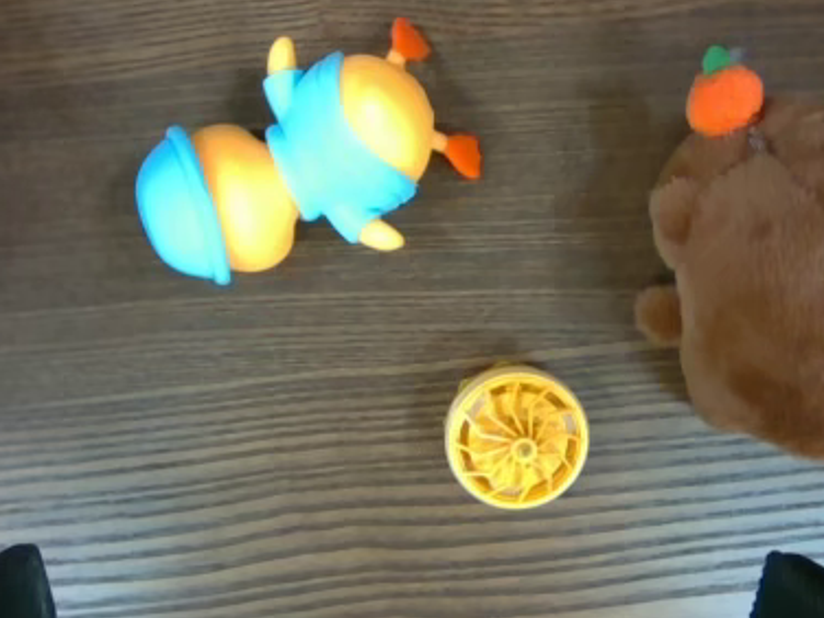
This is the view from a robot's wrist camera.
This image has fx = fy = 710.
> If this photo were mirrored left-to-right, would the blue-and-orange duck toy appear on the left or right of the yellow disc? Return JSON.
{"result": "right"}
> To carry something from the blue-and-orange duck toy over to the yellow disc, which direction in the camera image does the arm travel, right or left? Return JSON.
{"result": "right"}
> If a printer prints this photo starting from its bottom edge, which of the yellow disc or the blue-and-orange duck toy gets printed first? Return JSON.
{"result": "the yellow disc"}
> Sweeping upward from the bottom border of the picture, would the yellow disc be reached before the blue-and-orange duck toy? Return JSON.
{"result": "yes"}
